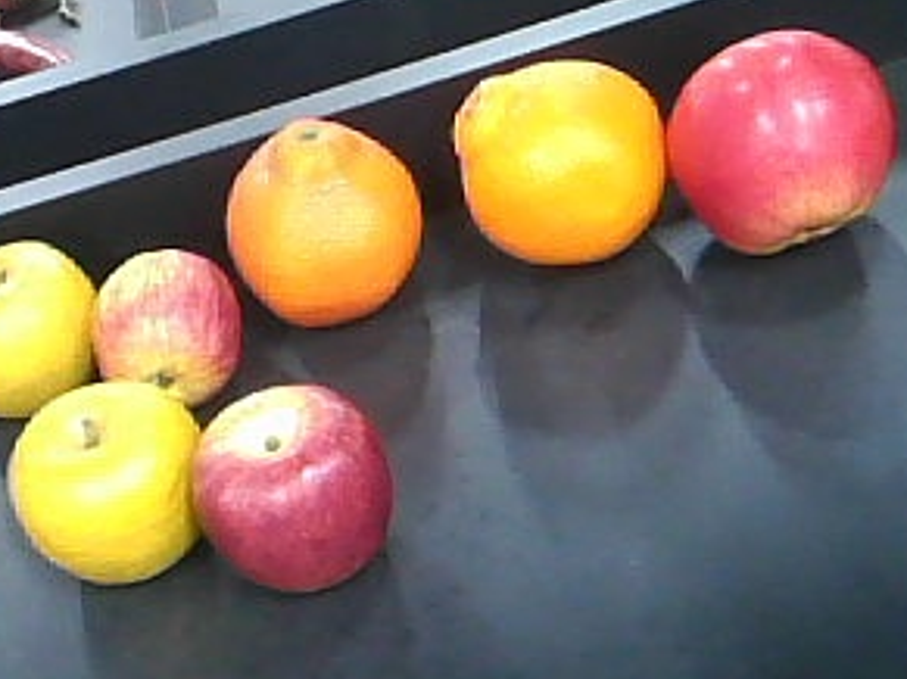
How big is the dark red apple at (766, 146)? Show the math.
Actual span ≈ 9.2 cm
Edges: (680, 189), (883, 88)
Span in pixels = sqrt((883 - 680)^2 + (189 - 88)^2) = 227 px
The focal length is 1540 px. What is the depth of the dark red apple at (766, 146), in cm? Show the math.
Depth = focal length * actual span / span in pixels = 1540 * 9.2 / 227 = 62.4 cm
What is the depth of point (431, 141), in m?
0.764
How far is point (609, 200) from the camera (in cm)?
67.9
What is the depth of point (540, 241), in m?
0.692
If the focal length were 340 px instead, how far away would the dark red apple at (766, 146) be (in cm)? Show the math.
Depth = focal length * actual span / span in pixels = 340 * 9.2 / 227 = 13.8 cm
